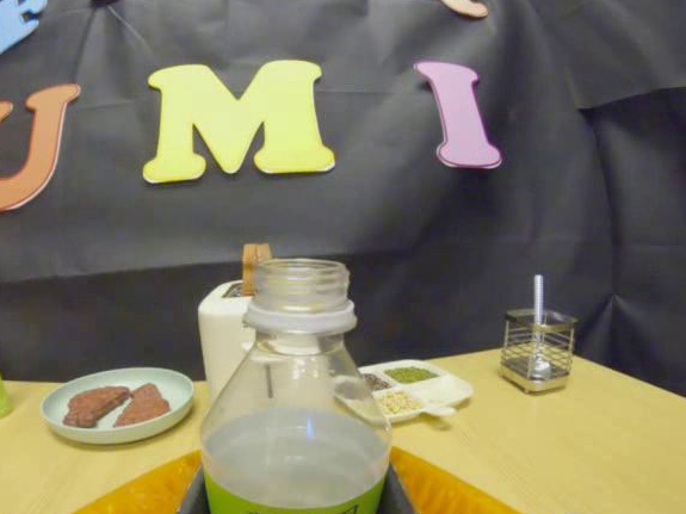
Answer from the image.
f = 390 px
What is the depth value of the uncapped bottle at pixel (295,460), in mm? 87 millimeters
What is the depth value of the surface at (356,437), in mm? 98 millimeters
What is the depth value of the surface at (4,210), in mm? 484 millimeters
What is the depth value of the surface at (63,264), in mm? 515 millimeters
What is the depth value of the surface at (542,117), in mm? 773 millimeters
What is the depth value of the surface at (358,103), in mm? 667 millimeters
